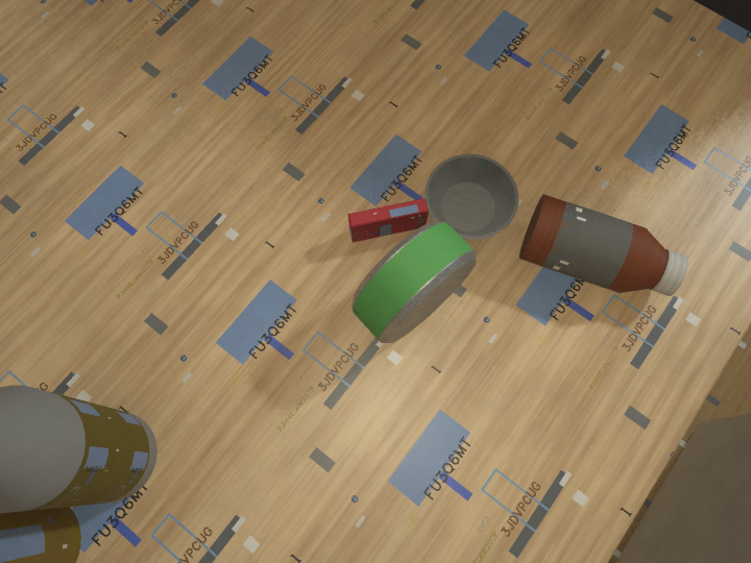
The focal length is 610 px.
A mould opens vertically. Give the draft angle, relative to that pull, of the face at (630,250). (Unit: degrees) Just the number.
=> 78
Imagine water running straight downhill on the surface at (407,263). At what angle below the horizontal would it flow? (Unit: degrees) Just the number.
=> 8
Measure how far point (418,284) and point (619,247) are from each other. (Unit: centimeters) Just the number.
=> 14.5
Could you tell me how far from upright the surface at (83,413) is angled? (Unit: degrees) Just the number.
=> 0
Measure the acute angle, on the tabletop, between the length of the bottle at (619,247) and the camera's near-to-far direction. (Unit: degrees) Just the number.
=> 70
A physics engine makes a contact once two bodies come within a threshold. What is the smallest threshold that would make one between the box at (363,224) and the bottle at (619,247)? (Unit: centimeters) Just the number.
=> 7.1
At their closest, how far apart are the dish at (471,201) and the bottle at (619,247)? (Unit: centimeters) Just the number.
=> 1.3
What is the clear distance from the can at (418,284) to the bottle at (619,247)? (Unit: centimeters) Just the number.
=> 3.8
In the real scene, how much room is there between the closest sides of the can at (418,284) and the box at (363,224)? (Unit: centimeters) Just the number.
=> 2.0
